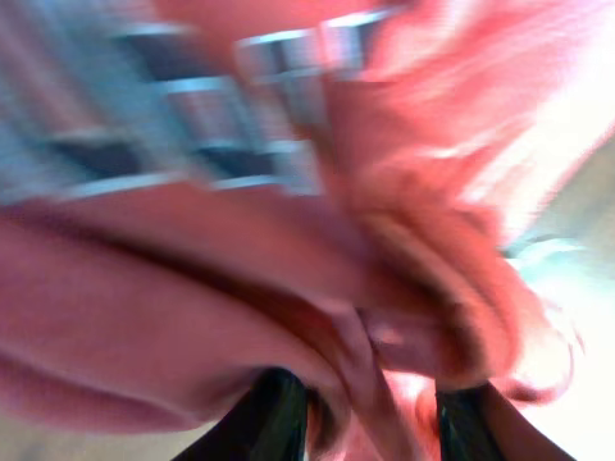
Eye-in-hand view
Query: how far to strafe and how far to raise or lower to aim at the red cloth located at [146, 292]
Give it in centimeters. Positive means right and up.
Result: [-4.6, 2.4]
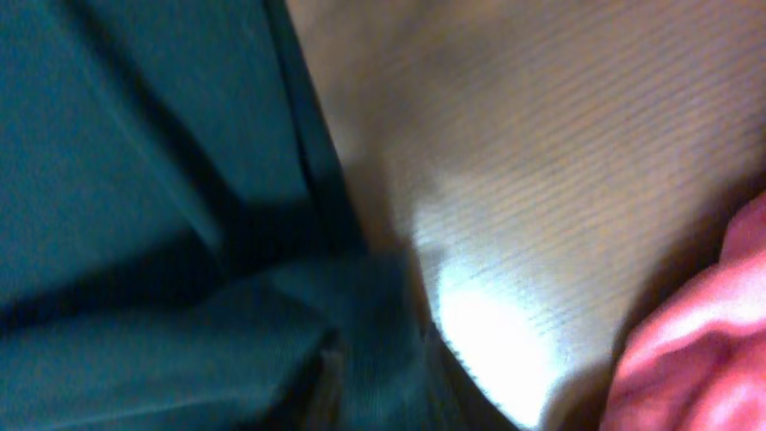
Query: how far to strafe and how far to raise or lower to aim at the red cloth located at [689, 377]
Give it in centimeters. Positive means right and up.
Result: [11.2, -4.1]
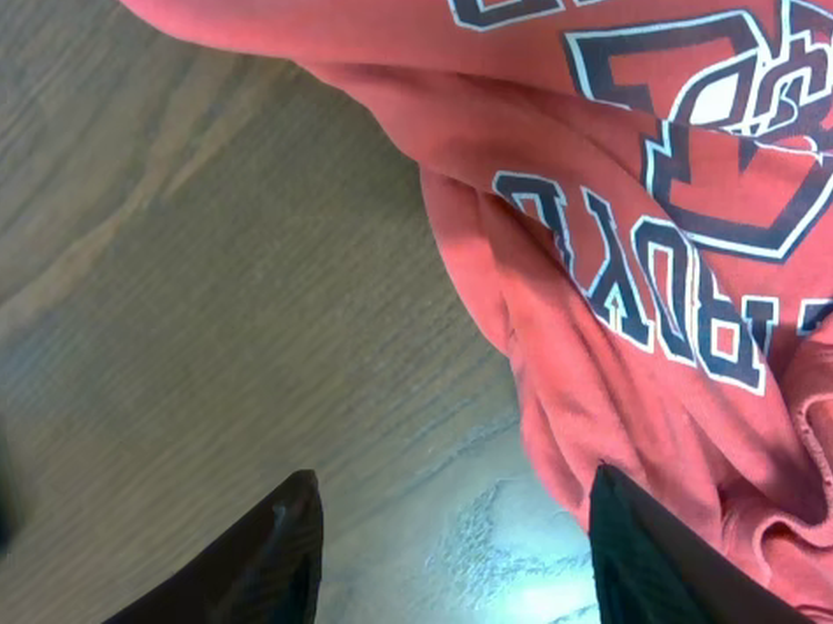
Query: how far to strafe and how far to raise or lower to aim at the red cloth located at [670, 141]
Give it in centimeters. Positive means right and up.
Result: [6.8, 4.4]
